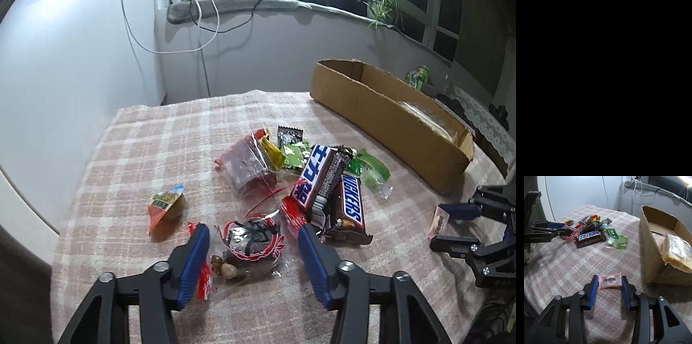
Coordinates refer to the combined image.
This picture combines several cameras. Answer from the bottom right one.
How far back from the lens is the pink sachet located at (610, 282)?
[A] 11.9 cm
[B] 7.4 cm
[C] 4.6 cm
A
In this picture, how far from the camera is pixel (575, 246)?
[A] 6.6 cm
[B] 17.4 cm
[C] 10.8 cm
B
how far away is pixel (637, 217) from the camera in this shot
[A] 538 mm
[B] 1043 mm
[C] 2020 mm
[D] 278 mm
D
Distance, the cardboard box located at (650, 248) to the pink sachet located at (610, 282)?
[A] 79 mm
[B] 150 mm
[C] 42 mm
A
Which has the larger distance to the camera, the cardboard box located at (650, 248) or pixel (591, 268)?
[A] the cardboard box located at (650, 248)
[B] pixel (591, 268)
B
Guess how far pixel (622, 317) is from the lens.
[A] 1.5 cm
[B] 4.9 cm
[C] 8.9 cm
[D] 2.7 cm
C
